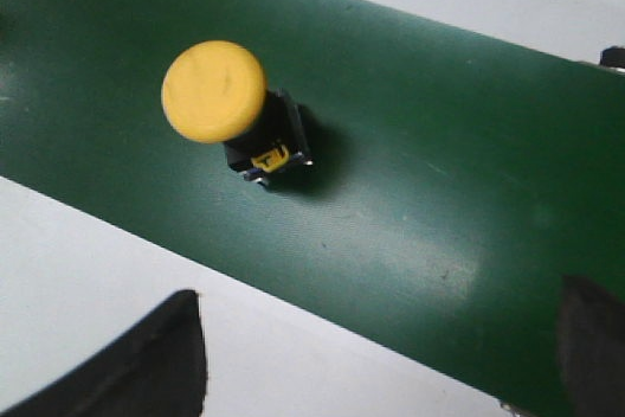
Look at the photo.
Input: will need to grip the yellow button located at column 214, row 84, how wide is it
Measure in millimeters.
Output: Around 35 millimeters, I'd say.
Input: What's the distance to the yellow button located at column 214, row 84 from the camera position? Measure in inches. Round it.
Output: Approximately 8 inches.
